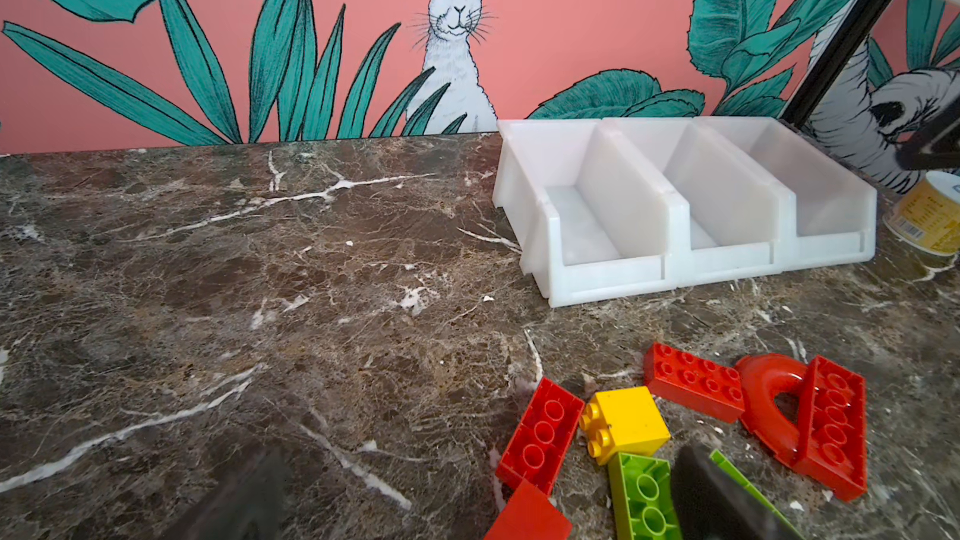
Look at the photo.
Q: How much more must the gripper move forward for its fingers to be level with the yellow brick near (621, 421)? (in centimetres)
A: 11.6 centimetres.
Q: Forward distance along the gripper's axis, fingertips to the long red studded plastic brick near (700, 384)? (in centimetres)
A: 15.7 centimetres.
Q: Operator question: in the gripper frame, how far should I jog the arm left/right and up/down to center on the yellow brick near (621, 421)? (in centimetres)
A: Right: 9.3 centimetres, down: 12.3 centimetres.
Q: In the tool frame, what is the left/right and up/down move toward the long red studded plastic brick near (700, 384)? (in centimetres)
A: Right: 16.8 centimetres, down: 13.5 centimetres.
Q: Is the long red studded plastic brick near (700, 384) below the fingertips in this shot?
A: No.
